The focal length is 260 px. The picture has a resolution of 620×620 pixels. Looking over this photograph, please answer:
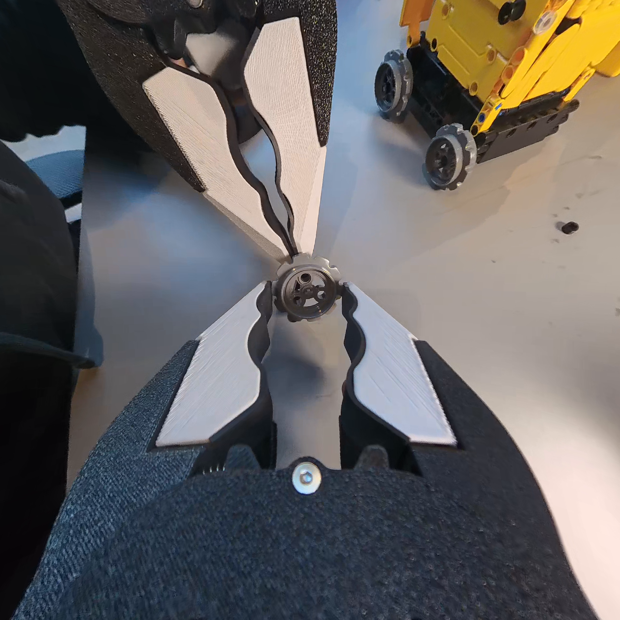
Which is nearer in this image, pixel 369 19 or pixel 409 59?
pixel 409 59

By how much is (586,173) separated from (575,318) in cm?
11.0

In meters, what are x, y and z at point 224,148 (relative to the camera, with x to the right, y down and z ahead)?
(-0.037, -0.069, 0.112)

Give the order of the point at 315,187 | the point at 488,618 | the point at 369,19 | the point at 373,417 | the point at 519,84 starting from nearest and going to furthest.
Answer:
the point at 488,618, the point at 373,417, the point at 315,187, the point at 519,84, the point at 369,19

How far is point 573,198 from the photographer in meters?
0.180

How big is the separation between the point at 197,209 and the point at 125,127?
11.4cm

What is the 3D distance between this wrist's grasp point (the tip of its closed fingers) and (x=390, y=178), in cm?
11.8

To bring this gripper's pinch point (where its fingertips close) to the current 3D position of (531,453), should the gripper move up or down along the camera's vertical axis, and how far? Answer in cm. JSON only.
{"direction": "down", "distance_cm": 9.3}

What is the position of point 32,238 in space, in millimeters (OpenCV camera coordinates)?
(-197, -51, 185)

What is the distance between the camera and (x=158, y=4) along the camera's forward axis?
0.084 m

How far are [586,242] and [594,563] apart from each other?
0.585ft

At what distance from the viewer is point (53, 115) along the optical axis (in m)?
0.228

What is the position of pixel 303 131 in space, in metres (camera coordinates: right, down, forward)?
(-0.003, -0.076, 0.111)

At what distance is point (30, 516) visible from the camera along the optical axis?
0.161 m

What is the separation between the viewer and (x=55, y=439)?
174 mm

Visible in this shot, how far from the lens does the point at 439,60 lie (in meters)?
0.189

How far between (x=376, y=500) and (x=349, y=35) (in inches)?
14.36

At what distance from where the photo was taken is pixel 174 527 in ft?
0.147

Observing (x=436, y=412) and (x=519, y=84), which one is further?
(x=519, y=84)

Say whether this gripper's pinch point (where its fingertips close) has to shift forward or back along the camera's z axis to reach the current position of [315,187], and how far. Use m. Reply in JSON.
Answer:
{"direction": "back", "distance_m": 0.028}

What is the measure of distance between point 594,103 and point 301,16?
251 mm

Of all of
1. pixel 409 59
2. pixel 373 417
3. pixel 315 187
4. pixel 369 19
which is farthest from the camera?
pixel 369 19

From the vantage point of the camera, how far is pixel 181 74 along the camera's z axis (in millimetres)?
97

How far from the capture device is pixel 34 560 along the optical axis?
6.41 inches

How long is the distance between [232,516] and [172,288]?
0.185 m

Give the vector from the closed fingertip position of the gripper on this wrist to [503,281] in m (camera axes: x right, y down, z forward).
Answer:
(0.127, -0.004, 0.017)

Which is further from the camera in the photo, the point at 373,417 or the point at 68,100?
the point at 68,100
